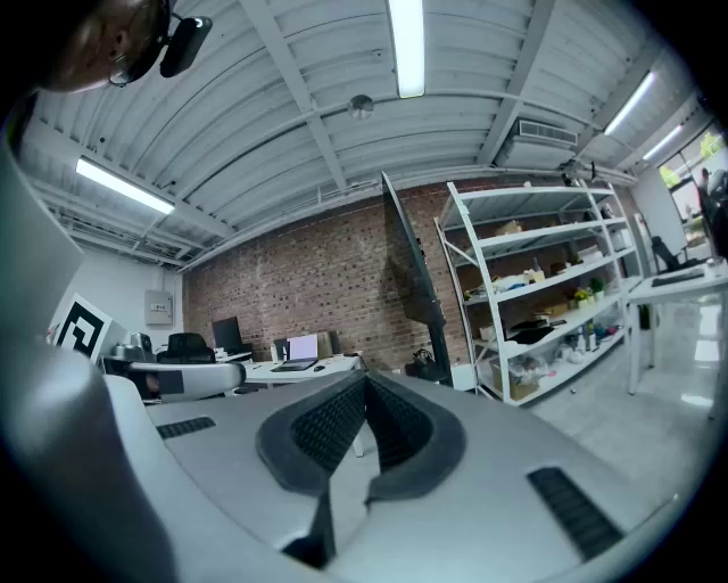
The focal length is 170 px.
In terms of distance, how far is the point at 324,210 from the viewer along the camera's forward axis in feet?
6.841

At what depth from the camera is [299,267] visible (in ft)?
6.764

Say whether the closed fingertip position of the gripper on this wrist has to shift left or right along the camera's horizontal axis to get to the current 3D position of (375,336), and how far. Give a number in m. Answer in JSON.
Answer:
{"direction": "right", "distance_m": 0.129}

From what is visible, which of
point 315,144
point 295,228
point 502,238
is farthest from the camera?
point 295,228

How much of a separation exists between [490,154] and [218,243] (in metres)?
4.192

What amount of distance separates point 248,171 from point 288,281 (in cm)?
142.5

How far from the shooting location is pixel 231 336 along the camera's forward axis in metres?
1.707

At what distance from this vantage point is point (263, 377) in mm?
1187

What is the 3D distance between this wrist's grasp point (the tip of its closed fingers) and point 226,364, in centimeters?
12.2

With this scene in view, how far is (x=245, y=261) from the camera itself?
2249 mm

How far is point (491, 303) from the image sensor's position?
104.0 centimetres

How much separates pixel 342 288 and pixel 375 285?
1.237 feet

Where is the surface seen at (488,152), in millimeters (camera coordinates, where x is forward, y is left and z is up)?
(1578, -1608, 1764)

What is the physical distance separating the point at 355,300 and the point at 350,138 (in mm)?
1772

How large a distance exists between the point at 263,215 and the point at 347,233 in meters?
1.521

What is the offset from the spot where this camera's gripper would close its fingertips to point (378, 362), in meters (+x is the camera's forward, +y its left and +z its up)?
(1.650, -0.154, -0.753)

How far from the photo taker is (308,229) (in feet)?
6.924

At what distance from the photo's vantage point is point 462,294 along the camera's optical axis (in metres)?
1.645

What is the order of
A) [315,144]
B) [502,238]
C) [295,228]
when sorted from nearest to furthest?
[502,238] < [315,144] < [295,228]

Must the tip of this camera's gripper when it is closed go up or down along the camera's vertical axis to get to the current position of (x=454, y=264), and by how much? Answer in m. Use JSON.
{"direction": "up", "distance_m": 0.301}

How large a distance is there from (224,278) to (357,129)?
9.132ft

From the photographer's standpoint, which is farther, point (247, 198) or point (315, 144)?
point (247, 198)

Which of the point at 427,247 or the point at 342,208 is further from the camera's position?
the point at 342,208

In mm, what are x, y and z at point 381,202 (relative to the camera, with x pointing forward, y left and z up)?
(1994, -212, 1068)

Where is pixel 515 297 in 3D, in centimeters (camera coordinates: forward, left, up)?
(152.5, -166.4, -10.8)

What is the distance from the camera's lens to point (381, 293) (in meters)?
1.847

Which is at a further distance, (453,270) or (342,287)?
(342,287)
